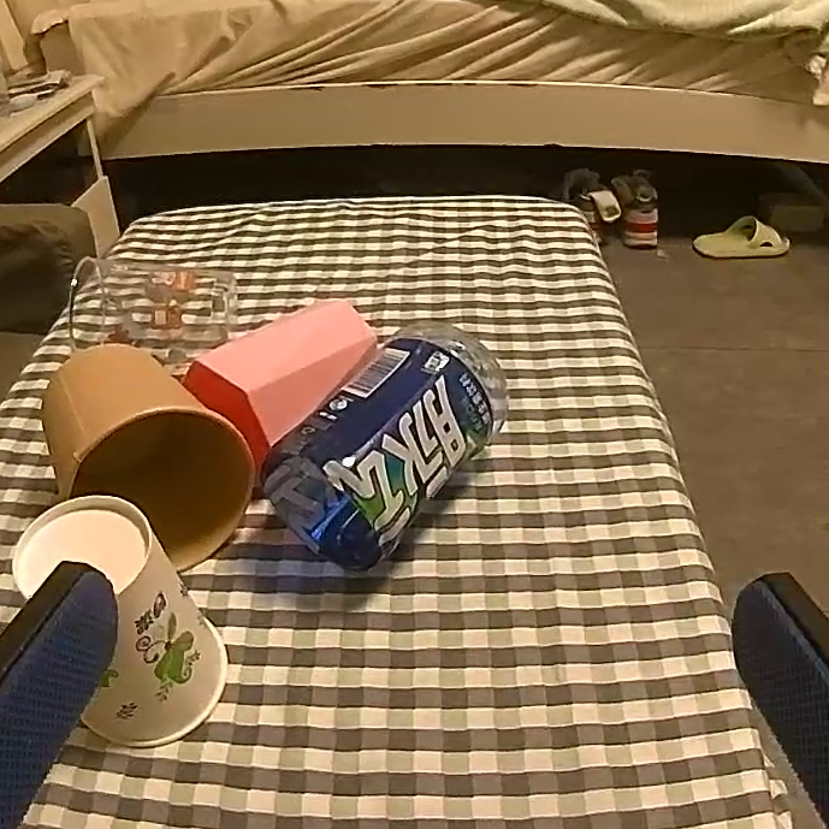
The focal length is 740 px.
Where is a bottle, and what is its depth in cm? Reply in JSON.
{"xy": [425, 404], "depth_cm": 31.8}
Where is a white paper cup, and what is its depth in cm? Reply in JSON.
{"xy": [164, 682], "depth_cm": 23.9}
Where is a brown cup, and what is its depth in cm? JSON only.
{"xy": [158, 454], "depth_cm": 35.5}
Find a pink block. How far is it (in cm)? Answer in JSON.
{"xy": [278, 372], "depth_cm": 35.2}
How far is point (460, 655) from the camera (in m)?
0.284
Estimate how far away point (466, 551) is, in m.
0.328
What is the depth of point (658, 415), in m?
0.404
